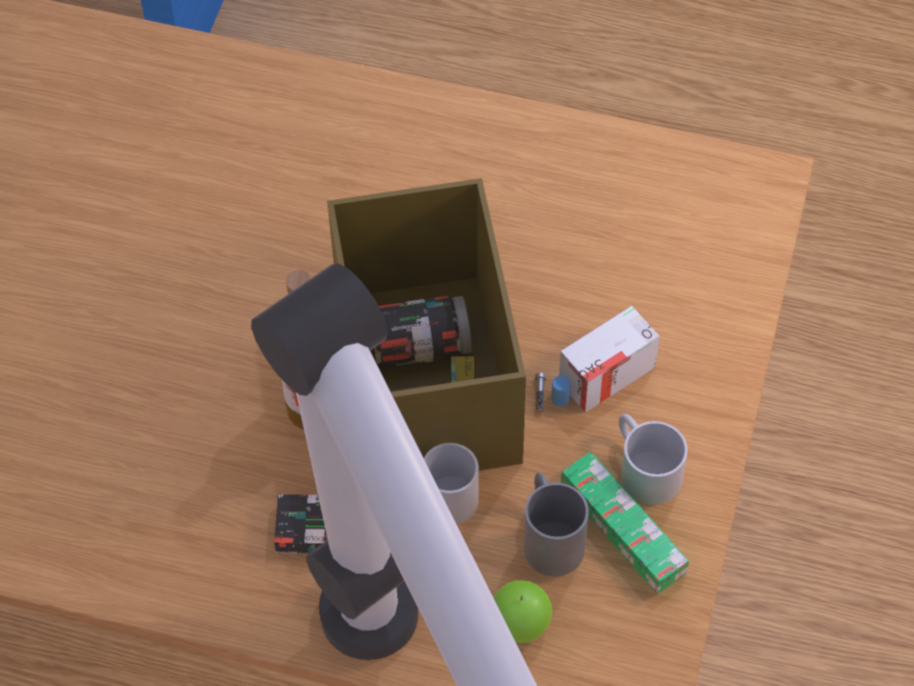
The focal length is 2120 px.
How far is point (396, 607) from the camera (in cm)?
260.3
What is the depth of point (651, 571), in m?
2.622
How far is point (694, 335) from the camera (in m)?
2.846
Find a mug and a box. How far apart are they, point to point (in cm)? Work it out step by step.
Mug: at (455, 478), depth ≈ 273.1 cm
Box: at (609, 358), depth ≈ 273.5 cm
Offset across the image ≈ 25.2 cm
Depth offset = 273.5 − 273.1 = 0.4 cm
Straight-line distance = √(offset across the image² + depth offset²) = √(25.2² + 0.4²) = 25.2 cm
